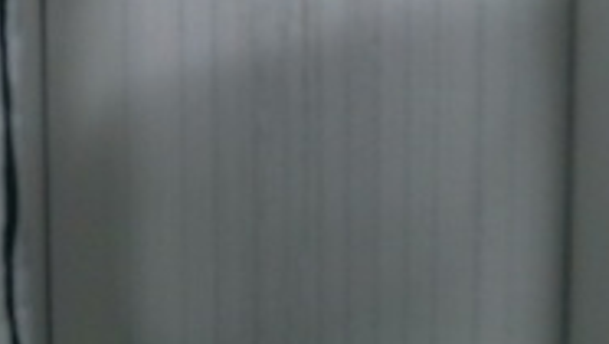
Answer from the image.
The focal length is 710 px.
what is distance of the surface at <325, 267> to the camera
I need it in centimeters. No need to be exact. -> About 6 cm.
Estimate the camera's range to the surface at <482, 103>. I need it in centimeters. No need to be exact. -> Approximately 6 cm.
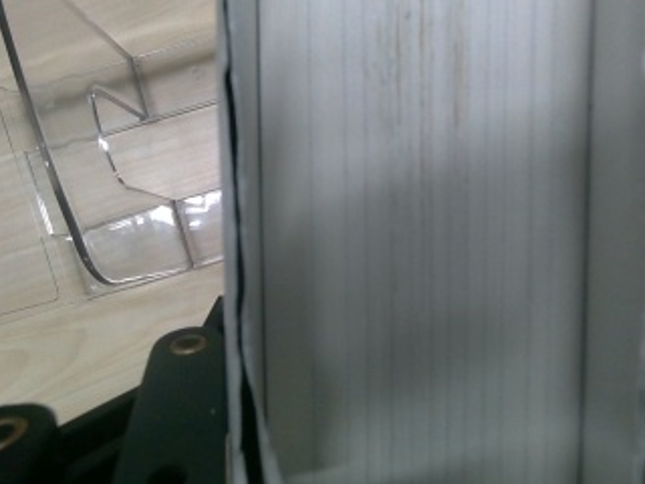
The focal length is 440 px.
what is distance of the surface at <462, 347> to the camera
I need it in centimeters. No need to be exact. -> About 6 cm.
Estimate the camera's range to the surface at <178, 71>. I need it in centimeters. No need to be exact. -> Approximately 28 cm.
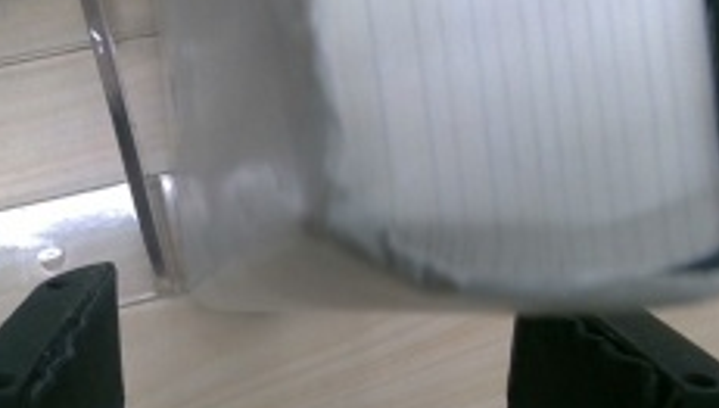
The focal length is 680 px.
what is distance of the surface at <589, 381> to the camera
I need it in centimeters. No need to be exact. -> About 9 cm.
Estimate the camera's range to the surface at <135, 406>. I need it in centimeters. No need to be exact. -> Approximately 24 cm.
